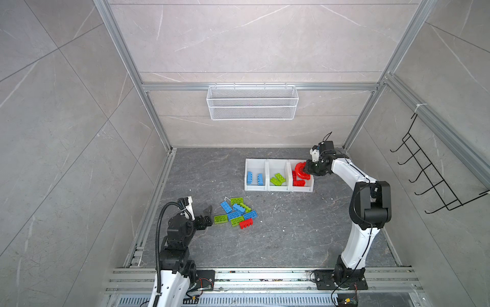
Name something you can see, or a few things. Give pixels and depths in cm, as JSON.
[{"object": "blue lego brick right low", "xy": [260, 179], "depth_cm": 103.1}, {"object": "blue lego brick right upright", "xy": [249, 174], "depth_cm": 105.1}, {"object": "black wire hook rack", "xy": [426, 167], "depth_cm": 68.8}]
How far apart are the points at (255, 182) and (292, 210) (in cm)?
24.8
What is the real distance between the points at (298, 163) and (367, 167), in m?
0.443
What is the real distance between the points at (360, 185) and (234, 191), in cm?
63.6
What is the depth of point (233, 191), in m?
1.018
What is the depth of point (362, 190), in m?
0.531
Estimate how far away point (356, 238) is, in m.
0.592
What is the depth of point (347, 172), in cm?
63.3
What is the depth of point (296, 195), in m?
1.005
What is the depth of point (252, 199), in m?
0.989
